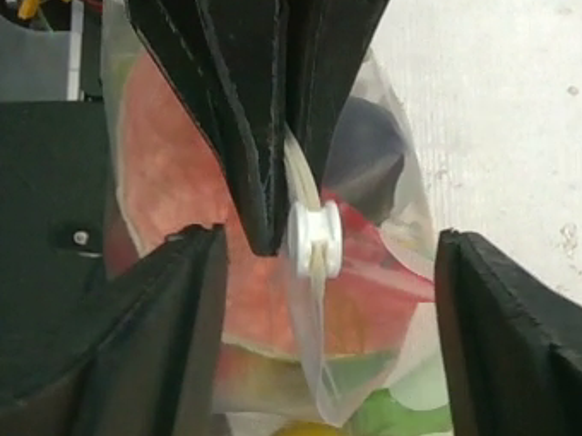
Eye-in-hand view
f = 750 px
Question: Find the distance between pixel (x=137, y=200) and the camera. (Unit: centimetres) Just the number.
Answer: 25.7

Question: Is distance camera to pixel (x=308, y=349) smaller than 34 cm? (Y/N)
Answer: Y

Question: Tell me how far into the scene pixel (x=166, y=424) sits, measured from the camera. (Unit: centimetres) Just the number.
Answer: 10.5

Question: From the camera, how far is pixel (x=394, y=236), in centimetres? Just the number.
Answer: 24.8

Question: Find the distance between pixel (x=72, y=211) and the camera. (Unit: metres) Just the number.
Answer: 0.471

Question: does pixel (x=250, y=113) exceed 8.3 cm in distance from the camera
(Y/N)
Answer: Y

